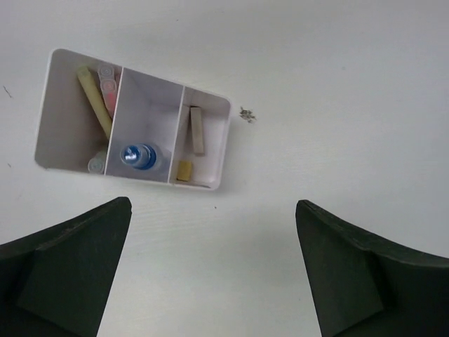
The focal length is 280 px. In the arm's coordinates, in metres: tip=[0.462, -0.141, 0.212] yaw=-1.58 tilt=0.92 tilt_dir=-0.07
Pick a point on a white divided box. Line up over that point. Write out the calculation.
White divided box: at (153, 105)
Spot straight below the gripper: (205, 192)
Error right in the image ≈ -0.065 m
Error up in the image ≈ 0.104 m
Image right, in the arm's axes = (cos(yaw), sin(yaw)) = (cos(-1.58), sin(-1.58)) = (-0.009, -1.000)
Image up, in the arm's axes = (-sin(yaw), cos(yaw)) = (1.000, -0.009)
Move = error right × image right + error up × image up = -0.065 × (-0.009, -1.000) + 0.104 × (1.000, -0.009) = (0.105, 0.064) m
New position = tip + move = (0.462, -0.141) + (0.105, 0.064) = (0.567, -0.077) m
Length of the move = √(0.105² + 0.064²) = 0.123 m
Lined up before moving (within 0.02 m)? 0.123 ≥ 0.02, so no
